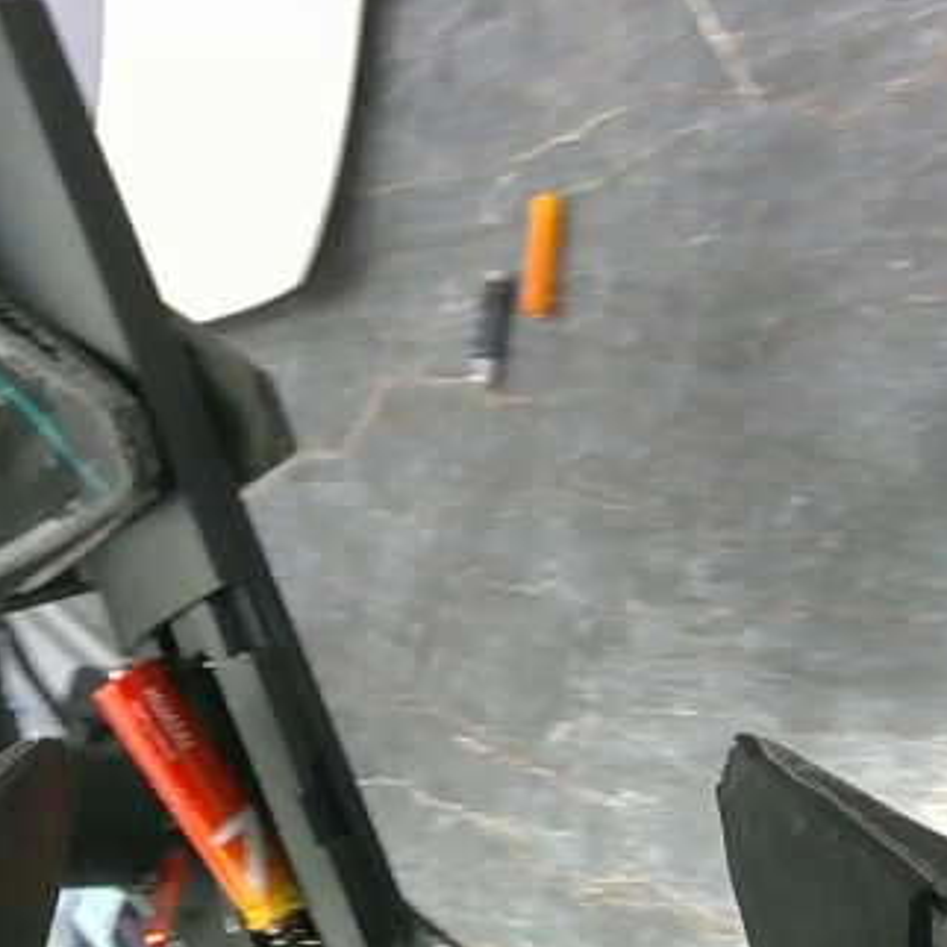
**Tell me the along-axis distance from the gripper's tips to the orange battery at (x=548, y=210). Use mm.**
287

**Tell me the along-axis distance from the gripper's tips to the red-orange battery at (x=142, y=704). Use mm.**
16

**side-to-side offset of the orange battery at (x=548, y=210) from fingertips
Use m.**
right 0.055

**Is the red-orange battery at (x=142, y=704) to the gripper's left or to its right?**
left

